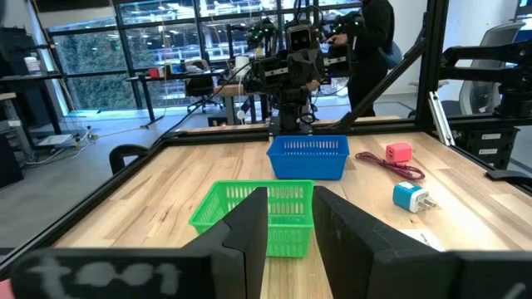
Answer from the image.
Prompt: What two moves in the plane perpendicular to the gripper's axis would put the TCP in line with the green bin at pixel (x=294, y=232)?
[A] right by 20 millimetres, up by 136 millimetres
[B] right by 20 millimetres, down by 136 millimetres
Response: [B]

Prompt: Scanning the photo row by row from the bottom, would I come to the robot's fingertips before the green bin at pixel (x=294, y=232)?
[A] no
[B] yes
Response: [A]

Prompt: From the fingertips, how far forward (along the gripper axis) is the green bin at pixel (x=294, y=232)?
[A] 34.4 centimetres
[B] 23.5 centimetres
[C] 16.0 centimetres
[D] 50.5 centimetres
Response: [C]

